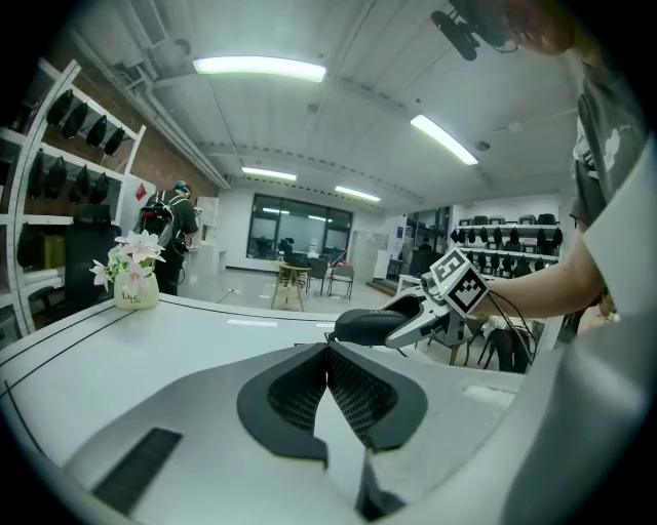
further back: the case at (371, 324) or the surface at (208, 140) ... the surface at (208, 140)
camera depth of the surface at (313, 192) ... 4.6 m
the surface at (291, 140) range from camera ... 2.4 m
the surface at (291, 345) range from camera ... 0.3 m
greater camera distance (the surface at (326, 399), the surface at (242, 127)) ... the surface at (242, 127)
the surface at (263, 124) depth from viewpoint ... 1.9 m
